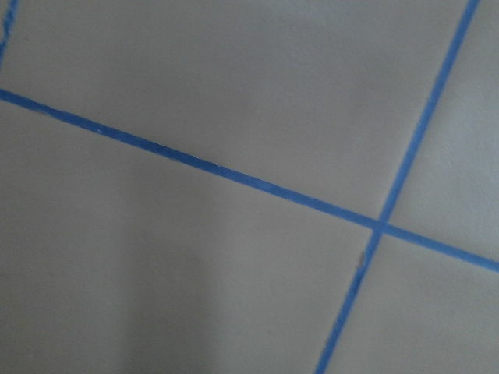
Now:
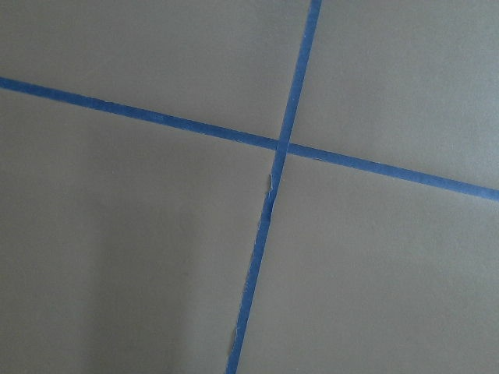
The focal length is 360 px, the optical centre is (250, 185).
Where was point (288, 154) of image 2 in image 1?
[383, 234]
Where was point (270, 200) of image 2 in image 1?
[360, 275]
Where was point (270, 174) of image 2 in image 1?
[364, 251]
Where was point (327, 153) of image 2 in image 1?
[422, 238]
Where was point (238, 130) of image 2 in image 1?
[340, 206]
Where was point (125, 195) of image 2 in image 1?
[224, 254]
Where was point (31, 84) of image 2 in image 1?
[148, 140]
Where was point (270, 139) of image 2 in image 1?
[369, 218]
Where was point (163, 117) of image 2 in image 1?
[270, 186]
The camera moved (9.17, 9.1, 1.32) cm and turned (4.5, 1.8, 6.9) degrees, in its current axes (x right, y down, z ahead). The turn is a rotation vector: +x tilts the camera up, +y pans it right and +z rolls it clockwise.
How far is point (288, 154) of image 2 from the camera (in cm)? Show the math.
In image 1: (383, 234)
Lens distortion: small
Without the rotation = (383, 234) rotated by (-4.5, -1.8, -6.9) degrees = (378, 247)
Parallax in y = 247 - 154 = 93 px
Pixels from centre = 247 - 185 = 62 px
Depth = (focal length * move down - pixels from centre * move ahead) / parallax = (360 * 9.1 - 62 * 1.32) / 93 = (3276 - 81.84) / 93 = 3194.16 / 93 = 34.3 cm
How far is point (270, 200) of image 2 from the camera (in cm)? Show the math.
In image 1: (360, 275)
Lens distortion: small
Without the rotation = (360, 275) rotated by (-4.5, -1.8, -6.9) degrees = (362, 291)
Parallax in x = 362 - 270 = 92 px
Pixels from centre = 362 - 250 = 112 px
Depth = (focal length * move right - pixels from centre * move ahead) / parallax = (360 * 9.17 - 112 * 1.32) / 92 = (3301.2 - 147.84) / 92 = 3153.36 / 92 = 34.3 cm
